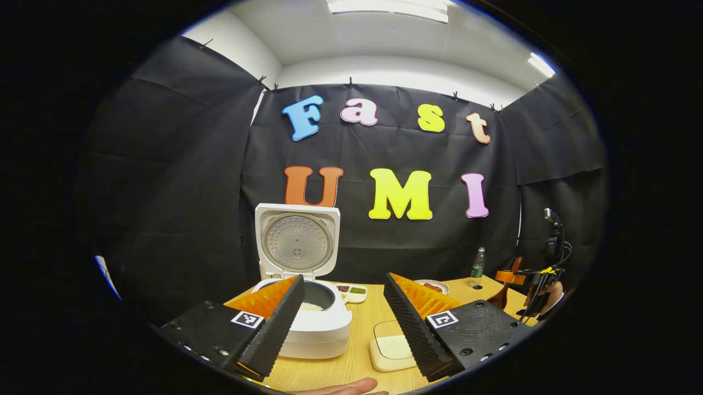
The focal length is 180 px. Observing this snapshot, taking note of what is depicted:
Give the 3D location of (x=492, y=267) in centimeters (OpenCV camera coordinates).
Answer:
(80.4, 43.4, 67.9)

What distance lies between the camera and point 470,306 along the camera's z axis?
0.206ft

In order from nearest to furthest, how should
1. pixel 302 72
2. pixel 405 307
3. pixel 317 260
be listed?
pixel 405 307 → pixel 317 260 → pixel 302 72

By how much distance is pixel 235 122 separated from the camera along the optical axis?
2.370ft

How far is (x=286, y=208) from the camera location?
17.13 inches

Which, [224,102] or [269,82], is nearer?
[224,102]

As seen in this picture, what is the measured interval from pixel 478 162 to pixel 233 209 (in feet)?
4.569

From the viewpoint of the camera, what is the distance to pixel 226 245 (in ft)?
2.279

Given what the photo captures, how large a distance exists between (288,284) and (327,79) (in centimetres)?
141.3

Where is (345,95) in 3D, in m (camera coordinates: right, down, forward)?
(-0.038, -0.764, 0.933)

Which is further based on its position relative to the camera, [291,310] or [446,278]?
[446,278]

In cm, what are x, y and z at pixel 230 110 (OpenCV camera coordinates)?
(-66.8, -56.4, 67.1)

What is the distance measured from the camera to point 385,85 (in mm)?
912

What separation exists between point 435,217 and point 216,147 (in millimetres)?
1195

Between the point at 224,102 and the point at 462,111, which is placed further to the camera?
the point at 462,111

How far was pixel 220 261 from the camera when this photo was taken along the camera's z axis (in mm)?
642

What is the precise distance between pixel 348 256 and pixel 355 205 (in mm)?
289

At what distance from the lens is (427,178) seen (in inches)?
34.15

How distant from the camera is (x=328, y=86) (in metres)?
0.935

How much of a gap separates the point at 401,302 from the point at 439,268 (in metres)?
0.883

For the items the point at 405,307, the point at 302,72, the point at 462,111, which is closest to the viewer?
the point at 405,307

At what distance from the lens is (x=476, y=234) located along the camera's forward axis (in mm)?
774

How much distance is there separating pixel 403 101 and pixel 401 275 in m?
1.148
